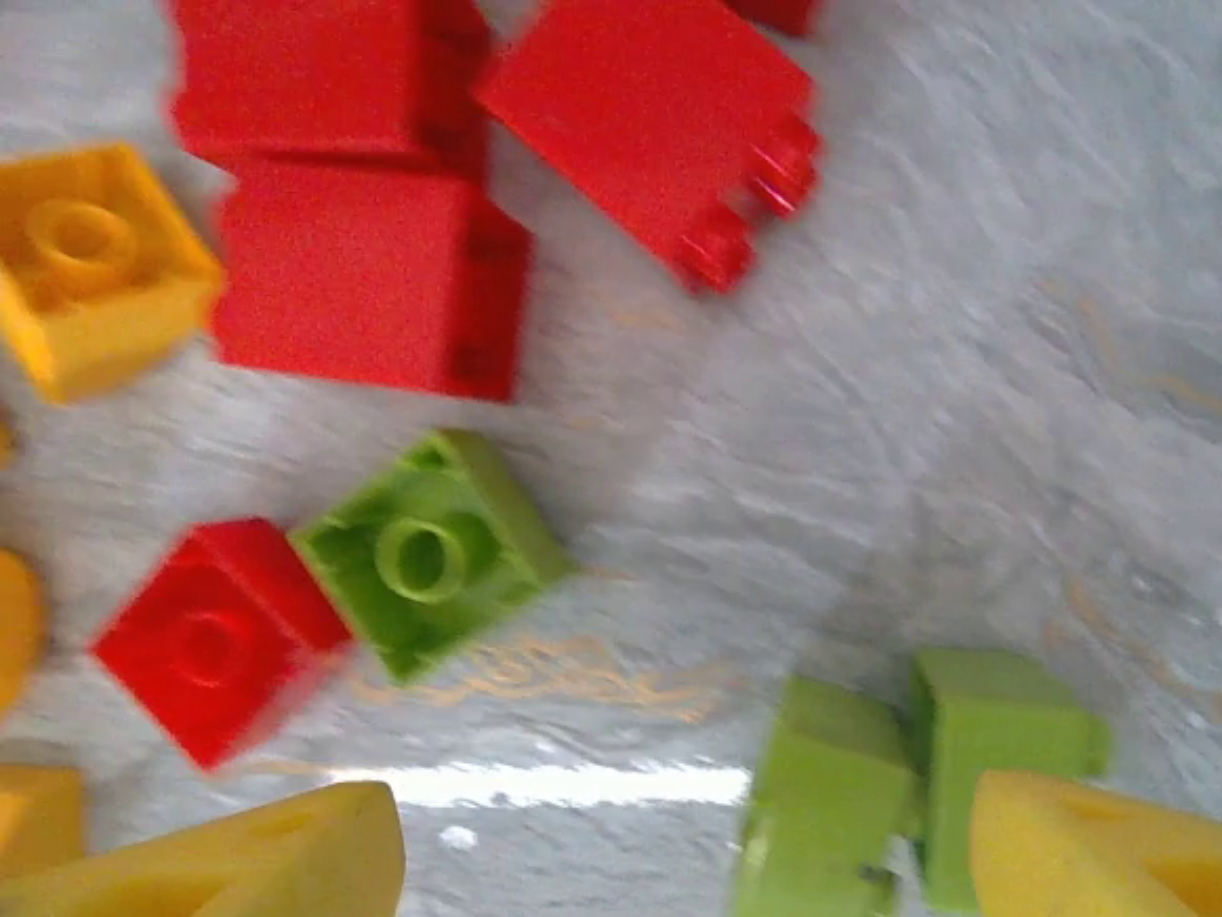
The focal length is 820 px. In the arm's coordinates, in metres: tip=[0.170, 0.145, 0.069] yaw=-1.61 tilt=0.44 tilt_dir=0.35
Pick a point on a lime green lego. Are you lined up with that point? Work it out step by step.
Lime green lego: at (442, 545)
Where the gripper would land: (738, 687)
Error right in the picture ≈ -0.050 m
Error up in the picture ≈ 0.028 m
Picture right, in the arm's axes = (cos(yaw), sin(yaw)) = (cos(-1.61), sin(-1.61)) = (-0.039, -0.999)
Picture up, in the arm's axes = (-sin(yaw), cos(yaw)) = (0.999, -0.039)
Move = error right · picture right + error up · picture up = -0.050 · (-0.039, -0.999) + 0.028 · (0.999, -0.039) = (0.030, 0.049) m
New position = tip + move = (0.170, 0.145) + (0.030, 0.049) = (0.200, 0.194) m
Distance to move = √(0.030² + 0.049²) = 0.057 m
Lined up (within 0.02 m)? 0.057 ≥ 0.02, so no
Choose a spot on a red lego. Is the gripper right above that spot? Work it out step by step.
Red lego: at (371, 274)
Where the gripper would land: (738, 687)
Error right in the picture ≈ -0.049 m
Error up in the picture ≈ 0.070 m
Picture right, in the arm's axes = (cos(yaw), sin(yaw)) = (cos(-1.61), sin(-1.61)) = (-0.039, -0.999)
Picture up, in the arm's axes = (-sin(yaw), cos(yaw)) = (0.999, -0.039)
Move = error right · picture right + error up · picture up = -0.049 · (-0.039, -0.999) + 0.070 · (0.999, -0.039) = (0.072, 0.046) m
New position = tip + move = (0.170, 0.145) + (0.072, 0.046) = (0.242, 0.191) m
Distance to move = √(0.072² + 0.046²) = 0.085 m
Lined up (within 0.02 m)? 0.085 ≥ 0.02, so no
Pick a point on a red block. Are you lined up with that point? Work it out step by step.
Red block: at (232, 636)
Where the gripper would land: (738, 687)
Error right in the picture ≈ -0.085 m
Error up in the picture ≈ 0.013 m
Picture right, in the arm's axes = (cos(yaw), sin(yaw)) = (cos(-1.61), sin(-1.61)) = (-0.039, -0.999)
Picture up, in the arm's axes = (-sin(yaw), cos(yaw)) = (0.999, -0.039)
Move = error right · picture right + error up · picture up = -0.085 · (-0.039, -0.999) + 0.013 · (0.999, -0.039) = (0.016, 0.084) m
New position = tip + move = (0.170, 0.145) + (0.016, 0.084) = (0.186, 0.229) m
Distance to move = √(0.016² + 0.084²) = 0.086 m
Lined up (within 0.02 m)? 0.086 ≥ 0.02, so no
